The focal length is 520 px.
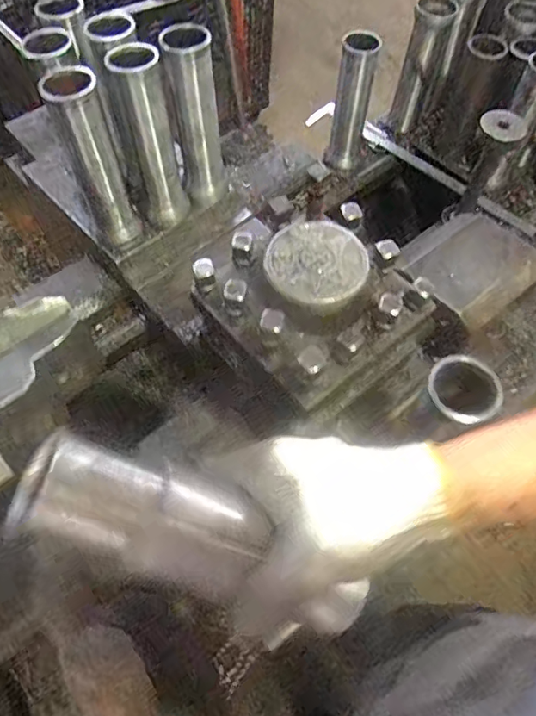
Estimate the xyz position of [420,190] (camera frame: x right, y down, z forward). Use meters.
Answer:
(0.271, -0.297, 0.926)

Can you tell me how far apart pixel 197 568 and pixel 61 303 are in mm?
282

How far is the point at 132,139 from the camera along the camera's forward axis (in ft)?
1.775

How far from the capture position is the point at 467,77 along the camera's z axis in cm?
73.1

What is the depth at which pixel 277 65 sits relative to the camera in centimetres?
260.4

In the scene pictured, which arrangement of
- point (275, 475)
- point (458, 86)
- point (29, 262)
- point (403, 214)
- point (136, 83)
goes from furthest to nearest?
point (29, 262) > point (403, 214) > point (458, 86) > point (136, 83) > point (275, 475)

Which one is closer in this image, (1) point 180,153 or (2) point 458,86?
(1) point 180,153

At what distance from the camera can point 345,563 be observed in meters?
0.250

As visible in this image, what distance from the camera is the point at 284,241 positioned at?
415mm

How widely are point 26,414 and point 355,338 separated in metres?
0.268

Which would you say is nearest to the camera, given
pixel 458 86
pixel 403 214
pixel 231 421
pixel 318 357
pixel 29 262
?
pixel 318 357

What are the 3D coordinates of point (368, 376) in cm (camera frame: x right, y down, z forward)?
(9.4, 1.8, 48.8)

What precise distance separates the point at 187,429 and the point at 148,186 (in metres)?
0.281

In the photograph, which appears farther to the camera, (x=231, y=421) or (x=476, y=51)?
(x=476, y=51)

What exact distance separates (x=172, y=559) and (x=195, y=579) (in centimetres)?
1.5

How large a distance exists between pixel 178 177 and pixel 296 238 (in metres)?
0.258

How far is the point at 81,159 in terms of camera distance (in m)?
0.523

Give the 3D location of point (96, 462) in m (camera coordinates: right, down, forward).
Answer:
(-0.080, 0.049, 0.245)

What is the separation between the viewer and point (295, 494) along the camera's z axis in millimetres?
272

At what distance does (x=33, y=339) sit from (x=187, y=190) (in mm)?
291

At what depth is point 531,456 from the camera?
28.3 cm

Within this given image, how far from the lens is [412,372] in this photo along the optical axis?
1.719ft

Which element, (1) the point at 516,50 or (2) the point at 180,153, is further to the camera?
(1) the point at 516,50
